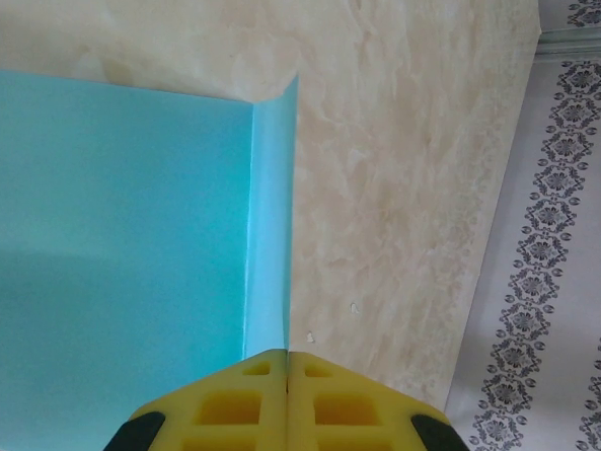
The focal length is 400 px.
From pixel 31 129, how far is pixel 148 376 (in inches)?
3.37

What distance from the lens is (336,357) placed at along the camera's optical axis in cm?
26.6

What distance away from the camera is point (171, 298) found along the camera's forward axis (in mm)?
135

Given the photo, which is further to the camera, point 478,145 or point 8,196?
point 478,145

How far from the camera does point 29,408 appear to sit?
4.15 inches

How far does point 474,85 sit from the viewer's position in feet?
1.349

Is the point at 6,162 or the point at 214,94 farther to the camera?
the point at 214,94

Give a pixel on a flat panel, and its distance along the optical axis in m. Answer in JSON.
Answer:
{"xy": [108, 253], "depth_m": 0.116}

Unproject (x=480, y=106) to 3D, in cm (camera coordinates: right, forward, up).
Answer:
(20.0, 44.8, 13.1)

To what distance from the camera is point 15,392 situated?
0.102 meters

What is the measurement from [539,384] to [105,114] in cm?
72.2

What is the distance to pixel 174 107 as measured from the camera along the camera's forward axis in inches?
4.97

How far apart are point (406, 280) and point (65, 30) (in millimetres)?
313

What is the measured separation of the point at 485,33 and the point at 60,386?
0.462 metres

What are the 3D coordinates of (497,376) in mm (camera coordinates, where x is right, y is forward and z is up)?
(319, 654, -245)

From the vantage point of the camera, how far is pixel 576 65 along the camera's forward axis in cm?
69.5

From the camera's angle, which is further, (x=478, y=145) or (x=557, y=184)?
(x=557, y=184)

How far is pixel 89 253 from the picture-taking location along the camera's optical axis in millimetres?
111
